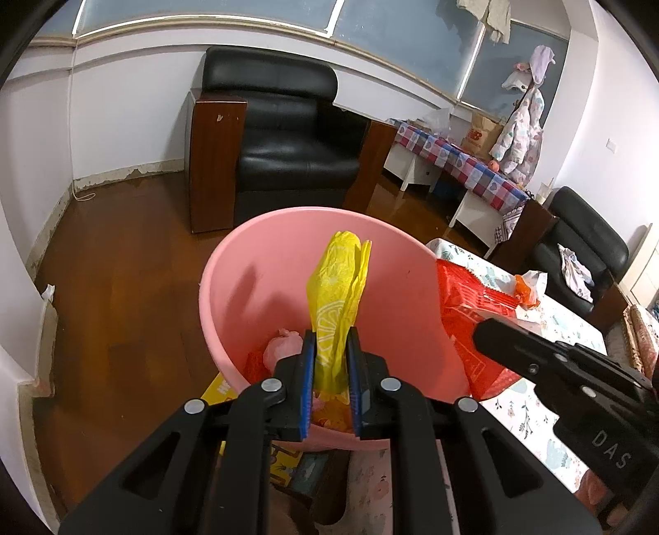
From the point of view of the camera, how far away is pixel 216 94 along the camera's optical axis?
766mm

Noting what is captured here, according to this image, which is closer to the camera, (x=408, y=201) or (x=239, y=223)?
(x=239, y=223)

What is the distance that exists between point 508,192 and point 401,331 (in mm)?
1485

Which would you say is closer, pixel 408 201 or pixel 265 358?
pixel 265 358

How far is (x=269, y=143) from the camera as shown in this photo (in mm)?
946

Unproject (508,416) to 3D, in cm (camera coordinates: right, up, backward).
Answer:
(16.8, -13.7, -16.6)

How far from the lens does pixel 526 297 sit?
28.3 cm

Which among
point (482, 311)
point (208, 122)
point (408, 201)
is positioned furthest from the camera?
point (408, 201)

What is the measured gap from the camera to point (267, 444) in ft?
0.184

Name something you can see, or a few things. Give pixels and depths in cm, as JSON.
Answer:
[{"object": "yellow box", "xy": [284, 461], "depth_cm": 25.9}, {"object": "pink bucket", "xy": [264, 263], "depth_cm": 24.7}, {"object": "red snack packet", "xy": [466, 304], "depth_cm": 13.8}, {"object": "yellow plastic bag", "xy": [338, 288], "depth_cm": 12.7}, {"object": "black armchair", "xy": [284, 140], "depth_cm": 102.3}]

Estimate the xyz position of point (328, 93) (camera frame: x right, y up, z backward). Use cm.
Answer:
(-1.3, 105.2, -123.1)

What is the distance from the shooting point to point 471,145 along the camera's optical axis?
1.570 metres

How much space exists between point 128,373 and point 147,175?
4.154 feet

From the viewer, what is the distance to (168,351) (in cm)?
57.4

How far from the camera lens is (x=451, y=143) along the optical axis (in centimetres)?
153.3

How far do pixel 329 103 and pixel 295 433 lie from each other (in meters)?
1.536

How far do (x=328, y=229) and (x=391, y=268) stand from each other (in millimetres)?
81

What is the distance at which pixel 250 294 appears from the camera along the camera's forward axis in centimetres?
24.6
